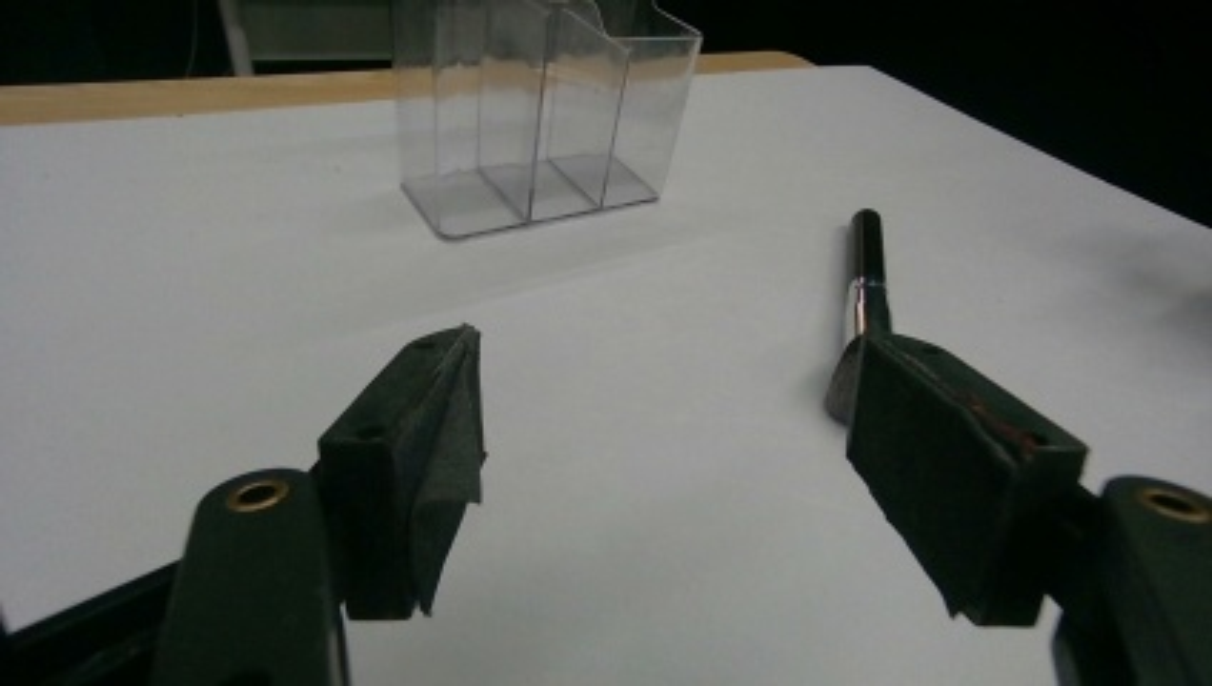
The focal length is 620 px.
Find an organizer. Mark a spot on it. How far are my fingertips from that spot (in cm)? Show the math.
Where the fingertips would meet: at (659, 384), depth ~ 11.4 cm
Organizer: at (544, 81), depth ~ 24.6 cm
Ahead = object depth - fingertip depth = 24.6 - 11.4 = 13.2 cm
Right of the fingertips ~ -3.4 cm
Down from the fingertips ~ -11.2 cm
Distance = sqrt(ahead**2 + right**2 + down**2) = sqrt(13.2**2 + (-3.4)**2 + (-11.2)**2) = 17.6 cm
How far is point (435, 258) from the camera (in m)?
0.268
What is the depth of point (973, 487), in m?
0.072
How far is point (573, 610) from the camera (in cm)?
16.3
